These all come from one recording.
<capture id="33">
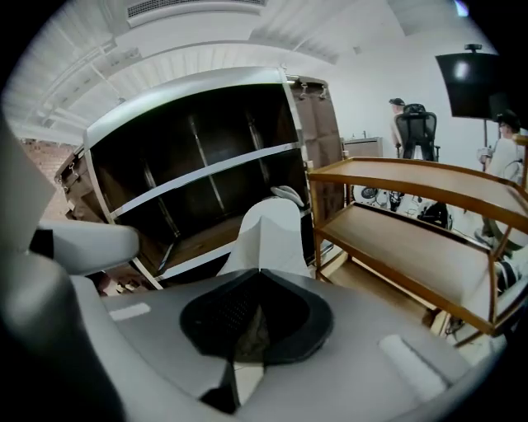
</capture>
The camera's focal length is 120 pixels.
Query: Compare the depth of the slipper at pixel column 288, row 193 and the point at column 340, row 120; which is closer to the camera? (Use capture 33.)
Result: The slipper at pixel column 288, row 193
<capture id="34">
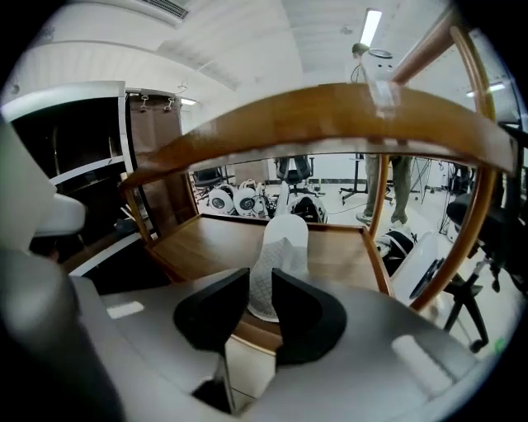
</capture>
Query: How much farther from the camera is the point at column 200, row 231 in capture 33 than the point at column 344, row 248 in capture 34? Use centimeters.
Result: 40.6 cm
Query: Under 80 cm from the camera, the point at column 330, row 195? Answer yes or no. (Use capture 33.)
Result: Yes
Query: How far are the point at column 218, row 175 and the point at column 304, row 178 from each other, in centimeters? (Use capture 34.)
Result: 173.5 cm
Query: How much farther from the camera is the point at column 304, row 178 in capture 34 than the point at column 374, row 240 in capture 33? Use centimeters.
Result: 132.4 cm
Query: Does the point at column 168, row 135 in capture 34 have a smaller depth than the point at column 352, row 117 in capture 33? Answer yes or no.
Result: Yes
